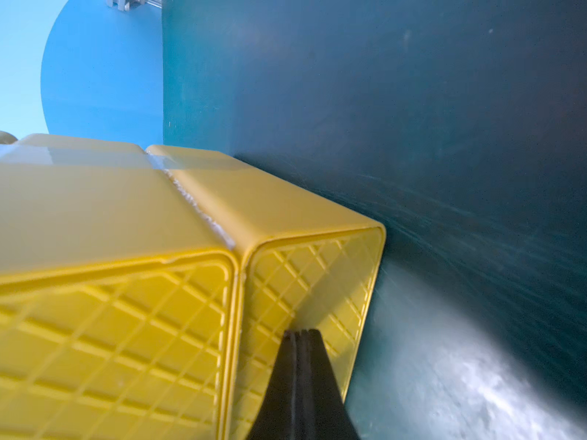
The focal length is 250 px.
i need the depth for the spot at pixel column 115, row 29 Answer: 487 mm.
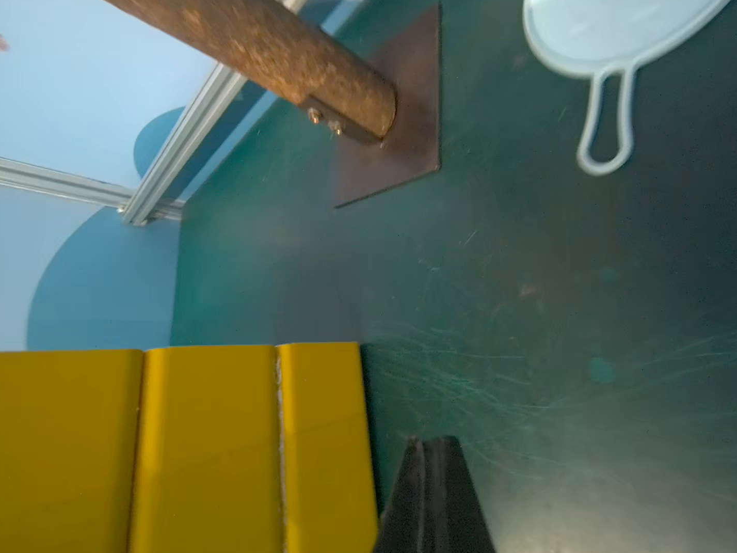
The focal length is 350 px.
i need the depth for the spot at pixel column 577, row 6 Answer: 195 mm.
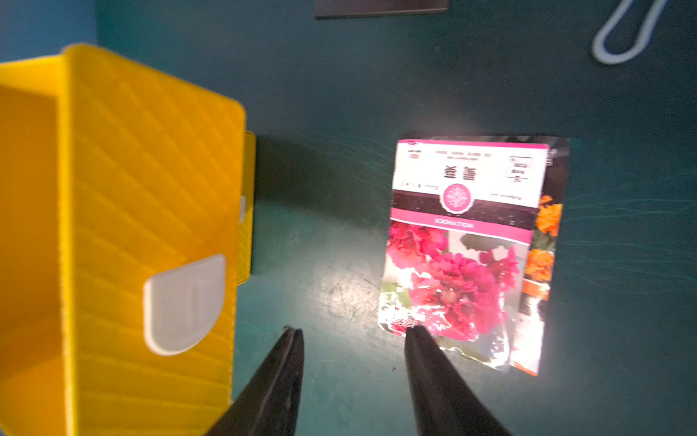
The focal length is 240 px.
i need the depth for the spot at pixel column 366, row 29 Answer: 243 mm.
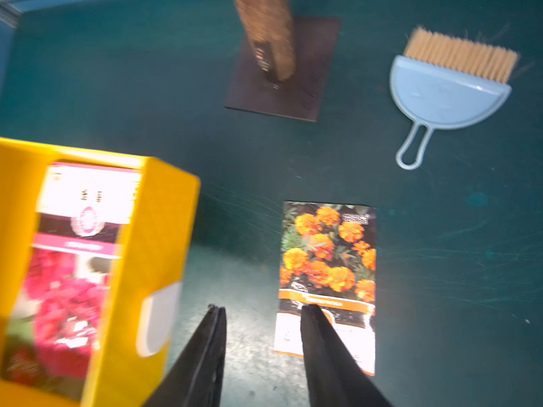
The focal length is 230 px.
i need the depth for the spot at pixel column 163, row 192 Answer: 142 mm.
